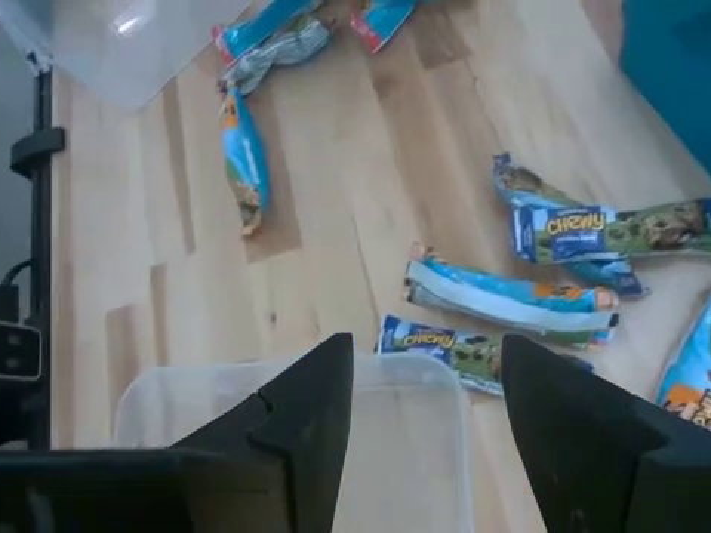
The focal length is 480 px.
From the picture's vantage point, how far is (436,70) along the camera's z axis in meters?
0.39

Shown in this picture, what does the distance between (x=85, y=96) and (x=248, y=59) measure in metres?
0.20

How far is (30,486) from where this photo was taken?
1.45 inches

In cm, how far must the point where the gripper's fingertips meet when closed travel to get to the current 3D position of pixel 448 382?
20.9

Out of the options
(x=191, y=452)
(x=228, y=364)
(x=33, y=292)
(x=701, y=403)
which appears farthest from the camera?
(x=33, y=292)

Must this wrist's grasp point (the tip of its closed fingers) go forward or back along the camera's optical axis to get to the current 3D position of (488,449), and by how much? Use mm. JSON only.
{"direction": "forward", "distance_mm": 184}

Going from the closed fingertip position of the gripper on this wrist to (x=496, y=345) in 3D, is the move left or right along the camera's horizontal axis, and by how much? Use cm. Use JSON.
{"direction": "right", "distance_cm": 7.1}

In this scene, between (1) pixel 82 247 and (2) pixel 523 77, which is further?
(1) pixel 82 247

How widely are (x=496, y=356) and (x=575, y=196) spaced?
0.13m

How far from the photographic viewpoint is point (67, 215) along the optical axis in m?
0.45

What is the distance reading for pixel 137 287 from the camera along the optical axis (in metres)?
0.41

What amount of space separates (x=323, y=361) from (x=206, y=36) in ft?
1.55

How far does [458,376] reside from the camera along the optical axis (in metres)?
0.30

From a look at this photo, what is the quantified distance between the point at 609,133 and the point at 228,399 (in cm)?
33.2

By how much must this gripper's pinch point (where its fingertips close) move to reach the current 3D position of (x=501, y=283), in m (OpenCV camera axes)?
(0.077, -0.008, 0.196)

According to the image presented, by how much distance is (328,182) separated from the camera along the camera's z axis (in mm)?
385

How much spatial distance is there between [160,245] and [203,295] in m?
0.07

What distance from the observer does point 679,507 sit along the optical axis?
1.95 inches

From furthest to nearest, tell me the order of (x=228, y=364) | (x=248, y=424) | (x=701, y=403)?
(x=228, y=364) → (x=701, y=403) → (x=248, y=424)

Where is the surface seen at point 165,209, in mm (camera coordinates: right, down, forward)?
(-164, -49, 424)

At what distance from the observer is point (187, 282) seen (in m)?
0.39

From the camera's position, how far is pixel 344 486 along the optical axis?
0.31 meters

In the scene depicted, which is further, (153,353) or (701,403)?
(153,353)

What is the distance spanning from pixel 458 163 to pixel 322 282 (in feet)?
0.44

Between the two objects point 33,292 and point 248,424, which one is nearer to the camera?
point 248,424

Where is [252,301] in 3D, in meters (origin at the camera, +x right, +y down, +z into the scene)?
(-0.078, 0.027, 0.371)

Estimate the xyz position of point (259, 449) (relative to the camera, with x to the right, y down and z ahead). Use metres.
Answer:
(-0.011, 0.022, 0.058)
